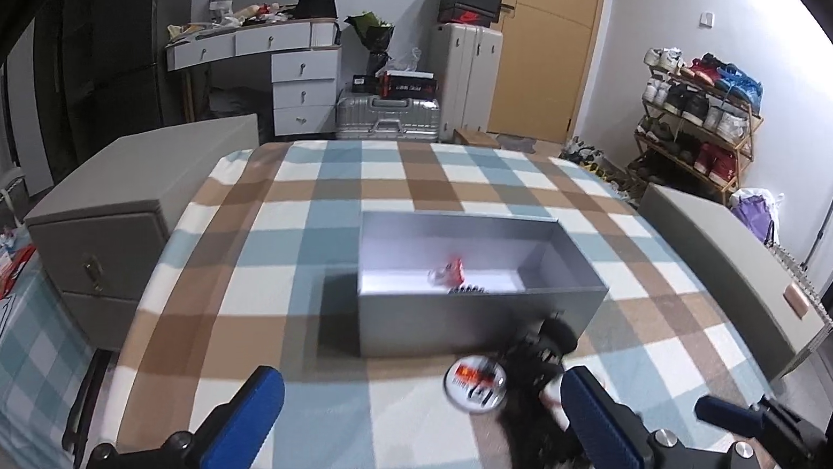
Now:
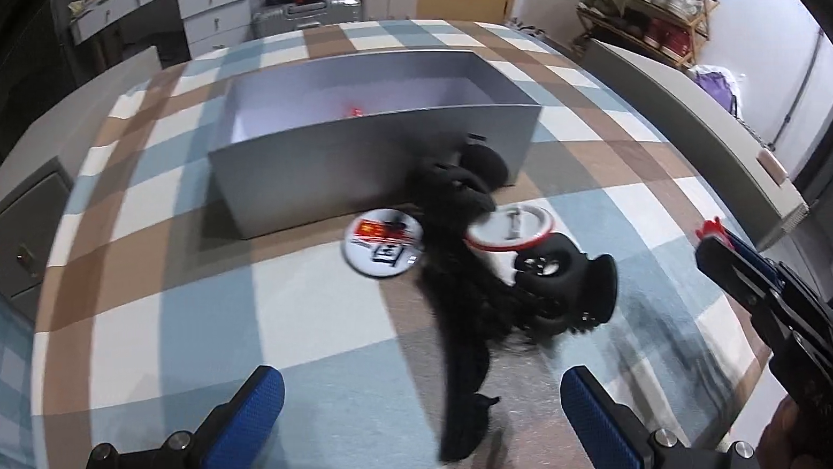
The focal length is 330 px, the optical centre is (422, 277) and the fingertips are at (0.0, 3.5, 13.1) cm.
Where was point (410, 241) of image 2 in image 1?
[496, 387]
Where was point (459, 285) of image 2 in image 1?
[530, 425]
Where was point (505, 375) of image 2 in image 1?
out of view
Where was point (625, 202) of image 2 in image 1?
[659, 356]
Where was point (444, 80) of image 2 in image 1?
[531, 242]
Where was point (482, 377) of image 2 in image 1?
out of view
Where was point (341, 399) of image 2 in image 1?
out of view
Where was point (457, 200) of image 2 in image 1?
[541, 367]
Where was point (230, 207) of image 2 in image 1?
[361, 337]
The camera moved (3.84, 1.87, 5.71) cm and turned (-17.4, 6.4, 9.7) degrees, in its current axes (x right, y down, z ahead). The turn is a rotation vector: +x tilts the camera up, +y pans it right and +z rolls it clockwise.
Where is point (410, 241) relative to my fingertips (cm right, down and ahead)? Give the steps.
Same point in image 1: (496, 387)
Lens distortion: too large to triangulate
Estimated depth: about 17.2 cm
Right of the camera = (x - centre x) * depth / focal length = (410 - 422) * 17.2 / 330 = -0.6 cm
Down from the camera = (y - centre y) * depth / focal length = (241 - 277) * 17.2 / 330 = -1.9 cm
From the fingertips = (right, down, depth) - fingertips = (-0.6, -1.9, 17.2) - (0.0, 3.5, 13.1) = (-0.6, -5.4, 4.1) cm
Would the fingertips close on that exact spot? no
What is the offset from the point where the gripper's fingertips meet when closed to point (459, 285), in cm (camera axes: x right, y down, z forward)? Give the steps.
Same point in image 1: (530, 425)
Lens distortion: too large to triangulate
Estimated depth: about 15.2 cm
Right of the camera = (x - centre x) * depth / focal length = (459 - 422) * 15.2 / 330 = 1.7 cm
Down from the camera = (y - centre y) * depth / focal length = (285 - 277) * 15.2 / 330 = 0.4 cm
From the fingertips = (right, down, depth) - fingertips = (1.7, 0.4, 15.2) - (0.0, 3.5, 13.1) = (1.7, -3.1, 2.1) cm
Would the fingertips close on that exact spot? no
